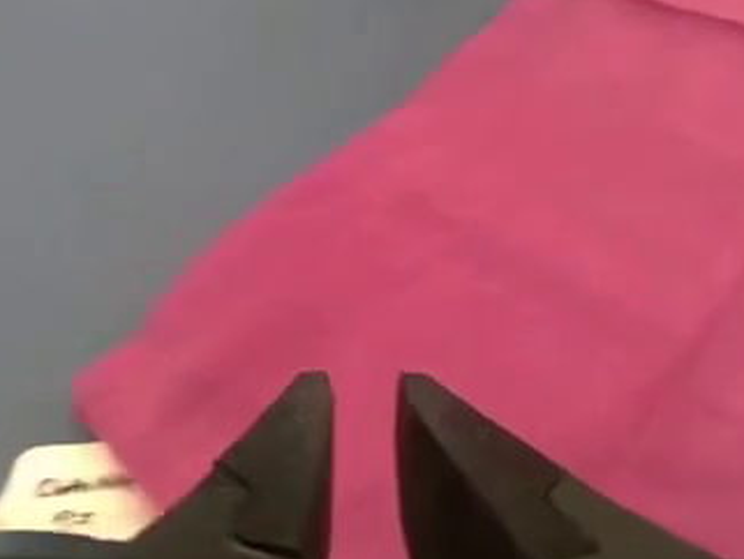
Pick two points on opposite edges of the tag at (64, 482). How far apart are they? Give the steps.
Real size ≈ 2.1 cm
Edges: (61, 531), (67, 444)
Size in pixels = √((67 − 61)² + (531 − 444)²) = 87 px
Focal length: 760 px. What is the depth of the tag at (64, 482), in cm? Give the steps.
Depth = focal length × real size / size in pixels = 760 × 2.1 / 87 = 18.3 cm
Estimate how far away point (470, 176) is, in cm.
22.4
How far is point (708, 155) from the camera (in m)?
0.216
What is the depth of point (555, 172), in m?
0.220
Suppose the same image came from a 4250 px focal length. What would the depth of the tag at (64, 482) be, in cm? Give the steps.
Depth = focal length × real size / size in pixels = 4250 × 2.1 / 87 = 102.6 cm
